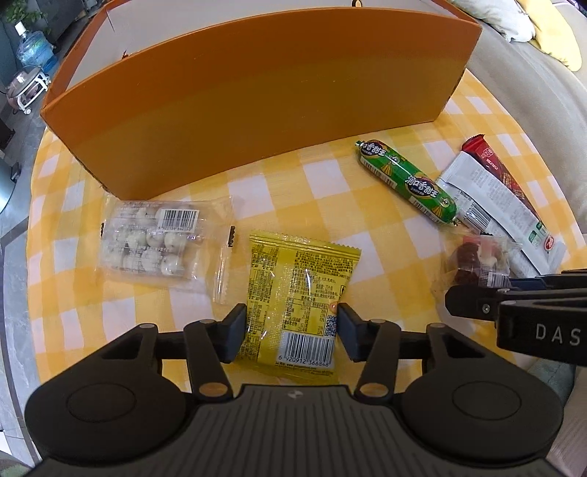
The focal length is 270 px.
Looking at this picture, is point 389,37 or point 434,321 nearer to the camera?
point 389,37

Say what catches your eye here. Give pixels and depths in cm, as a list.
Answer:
- yellow checked tablecloth (330, 206): 18.9 cm
- big orange box (257, 92): 13.9 cm
- yellow snack packet (299, 294): 14.6 cm

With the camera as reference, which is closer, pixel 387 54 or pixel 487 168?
pixel 387 54

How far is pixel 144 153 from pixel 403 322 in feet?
0.65

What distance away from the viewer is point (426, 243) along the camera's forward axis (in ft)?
0.59

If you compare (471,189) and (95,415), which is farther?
(471,189)

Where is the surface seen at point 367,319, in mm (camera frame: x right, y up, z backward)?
(45, -47, -164)

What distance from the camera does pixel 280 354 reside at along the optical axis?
0.14 m

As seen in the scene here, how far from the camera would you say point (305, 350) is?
0.14 meters

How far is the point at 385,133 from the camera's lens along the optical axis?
0.21m

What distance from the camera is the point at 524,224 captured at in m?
0.17

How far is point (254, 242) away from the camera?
0.16m

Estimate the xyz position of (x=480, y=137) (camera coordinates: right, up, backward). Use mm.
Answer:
(175, 102, -201)

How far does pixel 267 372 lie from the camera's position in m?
0.14

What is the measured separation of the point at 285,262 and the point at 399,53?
6.03 inches

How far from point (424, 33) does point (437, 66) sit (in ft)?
0.13

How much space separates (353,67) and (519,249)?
182mm

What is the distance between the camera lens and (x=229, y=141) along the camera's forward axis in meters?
0.17
